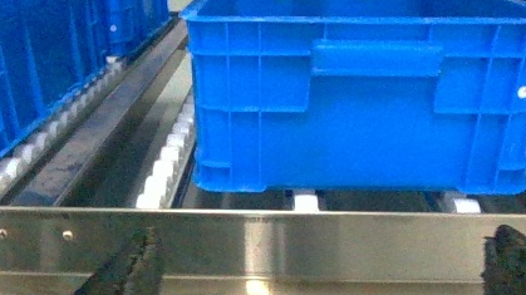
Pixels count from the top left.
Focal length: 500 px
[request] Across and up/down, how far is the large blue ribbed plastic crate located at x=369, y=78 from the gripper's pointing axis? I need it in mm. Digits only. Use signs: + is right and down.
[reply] (79, 86)
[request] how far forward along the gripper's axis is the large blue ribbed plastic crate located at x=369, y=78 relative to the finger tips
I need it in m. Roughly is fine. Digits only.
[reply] 0.32
